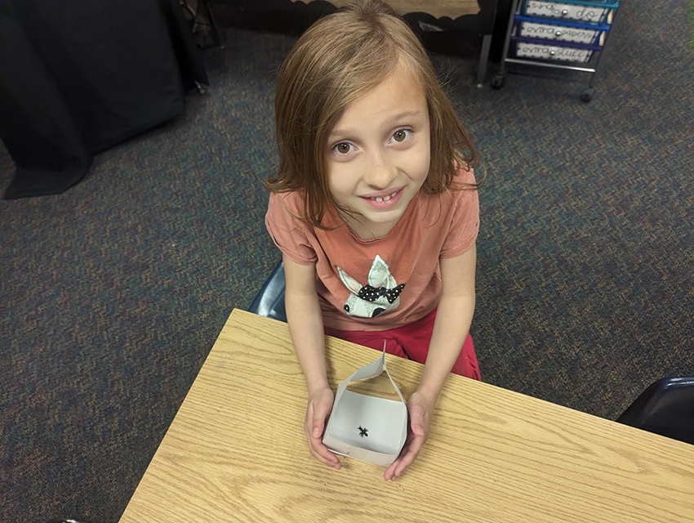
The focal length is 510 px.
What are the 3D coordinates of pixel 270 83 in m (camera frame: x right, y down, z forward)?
(-0.32, -0.74, 2.13)

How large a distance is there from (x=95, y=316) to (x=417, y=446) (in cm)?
135

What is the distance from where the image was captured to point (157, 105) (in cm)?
196

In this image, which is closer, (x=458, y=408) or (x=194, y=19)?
(x=458, y=408)

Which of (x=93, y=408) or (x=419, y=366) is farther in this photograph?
(x=93, y=408)

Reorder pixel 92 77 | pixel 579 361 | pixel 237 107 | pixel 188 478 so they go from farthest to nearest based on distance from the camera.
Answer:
pixel 237 107
pixel 92 77
pixel 579 361
pixel 188 478

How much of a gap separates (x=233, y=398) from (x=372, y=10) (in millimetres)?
557

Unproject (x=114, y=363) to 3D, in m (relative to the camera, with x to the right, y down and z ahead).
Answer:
(-0.71, 0.31, 1.56)

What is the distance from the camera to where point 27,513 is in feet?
4.40

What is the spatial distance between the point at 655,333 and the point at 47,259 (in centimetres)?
197

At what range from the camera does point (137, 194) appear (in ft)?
6.26

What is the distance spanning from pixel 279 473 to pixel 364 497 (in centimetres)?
11

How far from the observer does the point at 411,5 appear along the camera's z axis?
1.81 metres

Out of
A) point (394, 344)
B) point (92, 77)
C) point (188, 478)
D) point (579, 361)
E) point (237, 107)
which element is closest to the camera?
point (188, 478)

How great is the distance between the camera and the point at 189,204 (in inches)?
73.5

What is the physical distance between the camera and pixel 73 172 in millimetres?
1934

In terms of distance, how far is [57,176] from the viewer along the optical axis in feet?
6.34

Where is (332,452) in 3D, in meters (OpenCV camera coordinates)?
(-0.02, 0.25, 0.65)

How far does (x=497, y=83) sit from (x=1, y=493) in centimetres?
213

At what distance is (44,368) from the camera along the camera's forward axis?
5.12 feet

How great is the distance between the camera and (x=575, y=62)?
77.0 inches

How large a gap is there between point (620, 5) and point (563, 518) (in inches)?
67.2

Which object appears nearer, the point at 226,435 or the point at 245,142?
the point at 226,435
